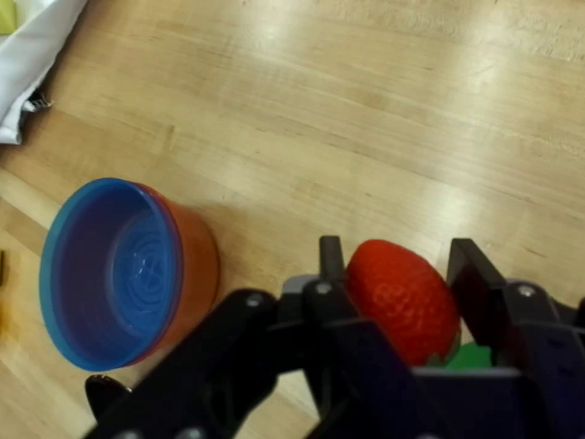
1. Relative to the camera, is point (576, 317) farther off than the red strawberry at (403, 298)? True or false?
false
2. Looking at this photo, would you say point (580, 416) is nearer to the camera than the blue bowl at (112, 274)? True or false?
true
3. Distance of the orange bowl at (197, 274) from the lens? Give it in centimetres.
Roughly 28.2 cm from the viewpoint.
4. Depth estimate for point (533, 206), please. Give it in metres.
Close to 0.221 m.
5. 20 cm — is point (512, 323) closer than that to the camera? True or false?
true
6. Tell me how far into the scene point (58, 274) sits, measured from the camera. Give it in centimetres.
Its depth is about 31.8 cm.
